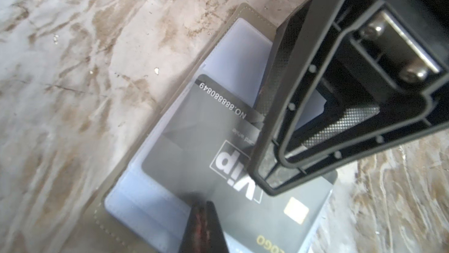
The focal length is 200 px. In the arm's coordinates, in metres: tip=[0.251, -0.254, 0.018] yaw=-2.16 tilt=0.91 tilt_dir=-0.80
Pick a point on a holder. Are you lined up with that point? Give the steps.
Holder: at (135, 210)
Spot straight below the gripper: (198, 212)
Gap right in the picture ≈ -0.030 m
Gap up in the picture ≈ 0.002 m
Picture right, in the arm's axes = (cos(yaw), sin(yaw)) = (cos(-2.16), sin(-2.16)) = (-0.556, -0.831)
Picture up, in the arm's axes = (-sin(yaw), cos(yaw)) = (0.831, -0.556)
Move = gap right * picture right + gap up * picture up = -0.030 * (-0.556, -0.831) + 0.002 * (0.831, -0.556) = (0.018, 0.024) m
New position = tip + move = (0.251, -0.254) + (0.018, 0.024) = (0.269, -0.230) m
Length of the move = sqrt(0.018^2 + 0.024^2) = 0.030 m
Lined up (within 0.02 m)? 0.030 >= 0.02, so no
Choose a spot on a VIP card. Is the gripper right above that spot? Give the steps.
VIP card: at (199, 147)
Spot straight below the gripper: (198, 212)
Gap right in the picture ≈ -0.003 m
Gap up in the picture ≈ 0.027 m
Picture right, in the arm's axes = (cos(yaw), sin(yaw)) = (cos(-2.16), sin(-2.16)) = (-0.556, -0.831)
Picture up, in the arm's axes = (-sin(yaw), cos(yaw)) = (0.831, -0.556)
Move = gap right * picture right + gap up * picture up = -0.003 * (-0.556, -0.831) + 0.027 * (0.831, -0.556) = (0.024, -0.013) m
New position = tip + move = (0.251, -0.254) + (0.024, -0.013) = (0.275, -0.267) m
Length of the move = sqrt(0.024^2 + (-0.013)^2) = 0.027 m
Lined up (within 0.02 m)? 0.027 >= 0.02, so no
